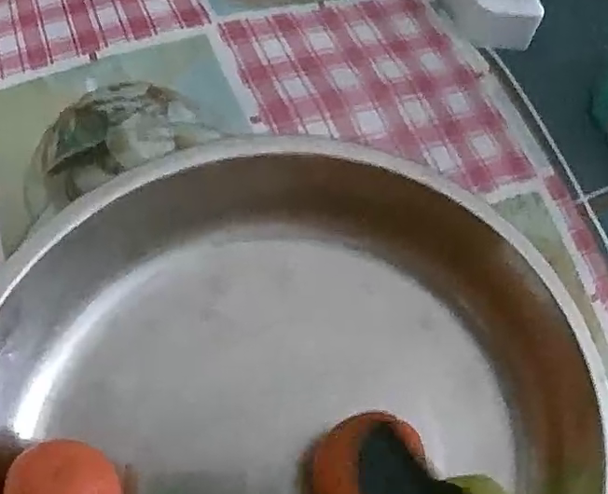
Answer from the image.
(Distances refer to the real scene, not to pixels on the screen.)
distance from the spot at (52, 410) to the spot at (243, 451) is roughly 2.7 inches
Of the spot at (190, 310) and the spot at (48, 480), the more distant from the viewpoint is the spot at (190, 310).
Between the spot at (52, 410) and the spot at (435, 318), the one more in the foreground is the spot at (52, 410).
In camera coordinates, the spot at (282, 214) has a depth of 8.5 inches.
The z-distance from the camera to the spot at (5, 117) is 9.0 inches.
